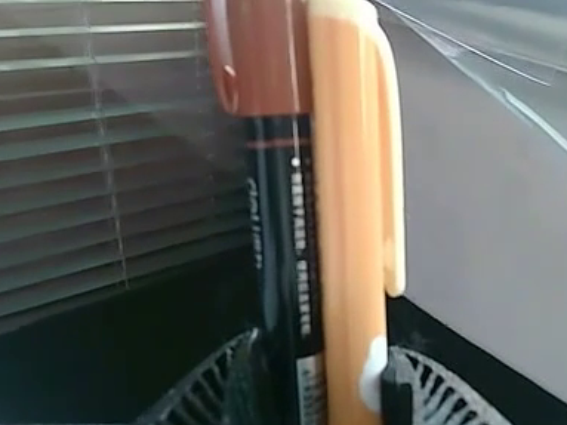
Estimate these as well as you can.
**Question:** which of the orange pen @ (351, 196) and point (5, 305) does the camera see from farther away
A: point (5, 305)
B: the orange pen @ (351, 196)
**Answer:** A

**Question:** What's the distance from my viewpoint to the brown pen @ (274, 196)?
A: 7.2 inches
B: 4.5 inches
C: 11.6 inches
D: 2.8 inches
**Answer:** B

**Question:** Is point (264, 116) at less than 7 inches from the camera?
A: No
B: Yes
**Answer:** B

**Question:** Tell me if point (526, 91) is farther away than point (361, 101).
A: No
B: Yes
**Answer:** B

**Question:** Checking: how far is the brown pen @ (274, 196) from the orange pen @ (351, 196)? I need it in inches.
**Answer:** 0.5 inches.

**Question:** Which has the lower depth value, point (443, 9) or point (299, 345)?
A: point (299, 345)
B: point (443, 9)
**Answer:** A

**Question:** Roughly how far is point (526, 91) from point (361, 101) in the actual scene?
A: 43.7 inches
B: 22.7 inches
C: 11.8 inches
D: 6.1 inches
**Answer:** C

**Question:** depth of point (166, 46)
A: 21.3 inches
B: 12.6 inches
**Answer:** A

